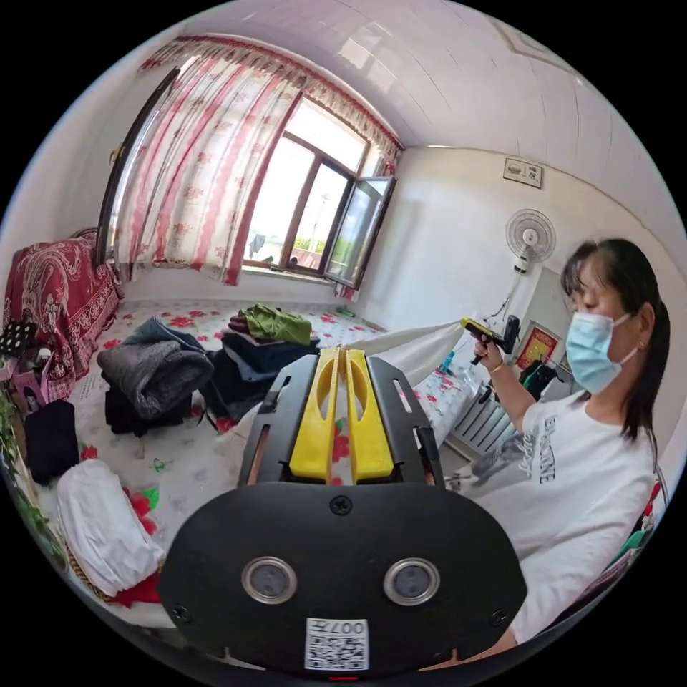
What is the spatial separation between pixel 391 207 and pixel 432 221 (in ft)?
1.954

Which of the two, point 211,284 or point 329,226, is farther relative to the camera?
point 329,226

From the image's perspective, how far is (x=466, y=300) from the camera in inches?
73.46

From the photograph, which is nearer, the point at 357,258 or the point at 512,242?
the point at 512,242

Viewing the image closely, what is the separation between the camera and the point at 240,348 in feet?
2.344

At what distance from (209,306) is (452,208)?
2.711 meters

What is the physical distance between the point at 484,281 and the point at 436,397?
4.285ft

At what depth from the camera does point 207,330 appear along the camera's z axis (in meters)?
1.257

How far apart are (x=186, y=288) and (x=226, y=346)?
1.322 meters

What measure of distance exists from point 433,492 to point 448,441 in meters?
2.587

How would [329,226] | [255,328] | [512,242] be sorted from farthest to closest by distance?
1. [329,226]
2. [512,242]
3. [255,328]

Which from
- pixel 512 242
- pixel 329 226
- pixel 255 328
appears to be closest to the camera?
pixel 255 328

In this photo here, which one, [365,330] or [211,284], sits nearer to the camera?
[211,284]

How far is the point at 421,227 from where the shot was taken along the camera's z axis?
78.36 inches

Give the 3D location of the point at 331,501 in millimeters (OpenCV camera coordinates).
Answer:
(-4, 43, 48)

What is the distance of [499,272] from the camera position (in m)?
1.580

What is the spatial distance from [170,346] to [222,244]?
4.556ft

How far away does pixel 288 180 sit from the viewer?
1.698m

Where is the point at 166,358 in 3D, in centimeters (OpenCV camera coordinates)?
(-60.8, 3.4, 52.3)

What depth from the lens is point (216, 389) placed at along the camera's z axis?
72.4 cm

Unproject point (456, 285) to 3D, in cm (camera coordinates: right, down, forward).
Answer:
(119.7, -67.4, 190.1)

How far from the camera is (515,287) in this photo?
1.497 m

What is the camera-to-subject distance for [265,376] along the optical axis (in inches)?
27.97
